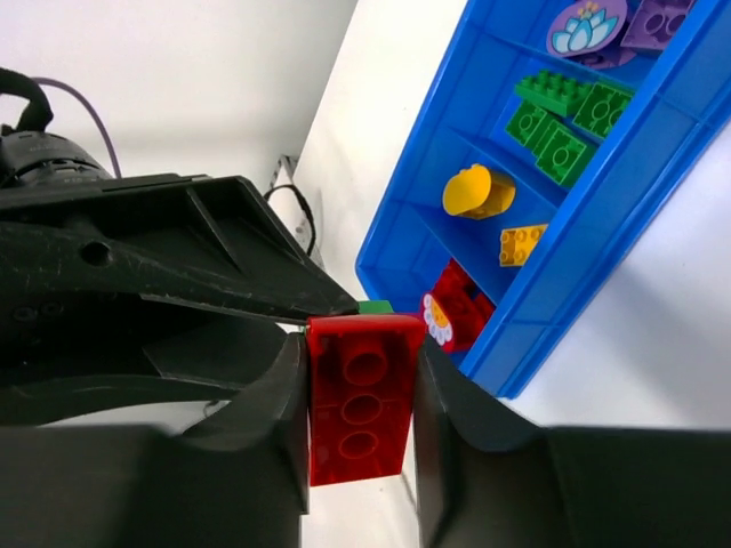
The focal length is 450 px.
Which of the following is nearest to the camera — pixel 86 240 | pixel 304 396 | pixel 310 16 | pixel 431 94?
pixel 304 396

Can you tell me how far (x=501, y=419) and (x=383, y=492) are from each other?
514mm

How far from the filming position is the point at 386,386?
135 mm

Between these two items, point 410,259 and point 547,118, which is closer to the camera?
point 547,118

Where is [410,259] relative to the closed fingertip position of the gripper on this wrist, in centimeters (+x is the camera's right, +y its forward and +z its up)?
(4.3, 35.2, 4.4)

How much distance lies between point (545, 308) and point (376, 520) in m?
0.368

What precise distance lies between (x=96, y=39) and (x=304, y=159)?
39.0 centimetres

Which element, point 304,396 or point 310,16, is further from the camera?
point 310,16

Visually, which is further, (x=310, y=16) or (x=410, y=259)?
(x=310, y=16)

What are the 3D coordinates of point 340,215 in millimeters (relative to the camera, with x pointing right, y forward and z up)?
(-53, 717, 102)

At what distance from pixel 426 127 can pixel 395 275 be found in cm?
15.9

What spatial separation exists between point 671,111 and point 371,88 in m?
0.489

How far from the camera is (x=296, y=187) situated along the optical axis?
2.732 ft

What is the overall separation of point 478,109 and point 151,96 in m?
0.678

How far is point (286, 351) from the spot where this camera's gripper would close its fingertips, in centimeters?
3.2

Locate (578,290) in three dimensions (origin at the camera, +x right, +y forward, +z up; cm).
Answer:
(15.0, 32.8, -0.8)

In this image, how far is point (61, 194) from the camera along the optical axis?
0.145 metres

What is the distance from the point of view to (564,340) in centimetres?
35.6

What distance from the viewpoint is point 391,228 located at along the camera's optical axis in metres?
0.464

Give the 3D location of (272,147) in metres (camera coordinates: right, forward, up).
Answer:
(-0.222, 0.980, 0.288)

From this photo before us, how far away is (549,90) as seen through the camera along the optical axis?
34.6cm

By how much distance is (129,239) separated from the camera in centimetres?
16.0

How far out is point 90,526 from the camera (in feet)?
0.109

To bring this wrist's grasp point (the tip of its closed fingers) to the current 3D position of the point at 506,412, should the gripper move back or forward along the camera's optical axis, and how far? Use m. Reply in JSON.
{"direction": "back", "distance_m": 0.067}

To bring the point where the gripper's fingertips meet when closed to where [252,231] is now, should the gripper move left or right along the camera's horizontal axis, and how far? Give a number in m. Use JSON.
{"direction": "left", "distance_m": 0.045}

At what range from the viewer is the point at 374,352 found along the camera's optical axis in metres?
0.126

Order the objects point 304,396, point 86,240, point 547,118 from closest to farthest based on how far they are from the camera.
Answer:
point 304,396
point 86,240
point 547,118
